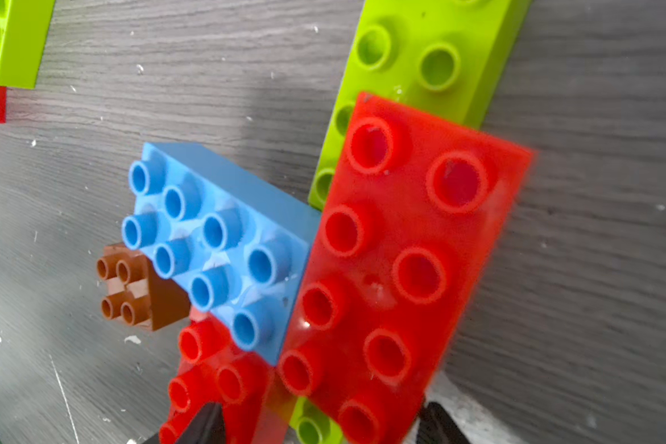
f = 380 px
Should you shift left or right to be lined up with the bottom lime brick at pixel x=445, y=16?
Right.
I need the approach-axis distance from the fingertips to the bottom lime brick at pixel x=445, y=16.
2.4 cm.
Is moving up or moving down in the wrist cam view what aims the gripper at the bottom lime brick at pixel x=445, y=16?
Up.
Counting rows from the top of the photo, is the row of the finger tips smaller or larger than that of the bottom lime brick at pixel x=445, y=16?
Larger.
